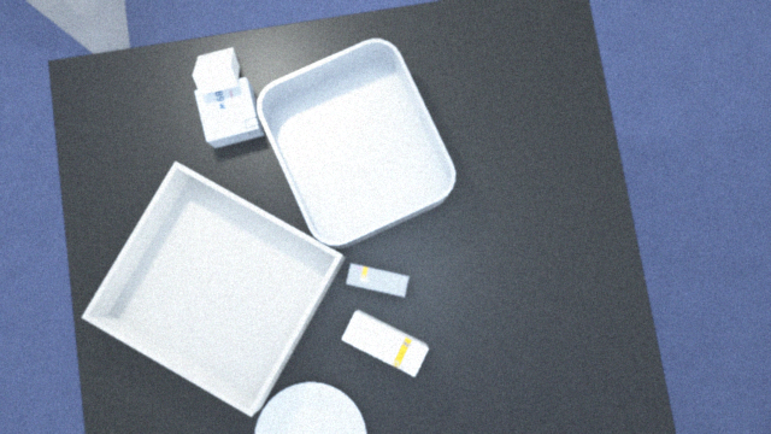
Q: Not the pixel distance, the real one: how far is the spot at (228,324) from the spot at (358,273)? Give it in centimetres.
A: 25.2
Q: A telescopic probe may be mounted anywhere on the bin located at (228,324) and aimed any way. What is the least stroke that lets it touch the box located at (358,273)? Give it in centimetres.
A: 1.9
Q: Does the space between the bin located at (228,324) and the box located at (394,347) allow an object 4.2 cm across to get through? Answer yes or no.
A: yes
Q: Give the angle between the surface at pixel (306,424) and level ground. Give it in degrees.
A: 0
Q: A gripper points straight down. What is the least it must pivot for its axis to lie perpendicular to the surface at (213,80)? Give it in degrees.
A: 39
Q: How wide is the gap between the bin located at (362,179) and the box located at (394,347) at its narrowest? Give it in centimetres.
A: 11.0
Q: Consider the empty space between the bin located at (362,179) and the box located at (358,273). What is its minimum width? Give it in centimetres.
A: 3.3
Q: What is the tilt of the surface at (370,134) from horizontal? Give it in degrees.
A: 0
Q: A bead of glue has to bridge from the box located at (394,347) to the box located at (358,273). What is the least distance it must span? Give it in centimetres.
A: 3.9
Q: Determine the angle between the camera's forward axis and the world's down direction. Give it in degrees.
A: 6
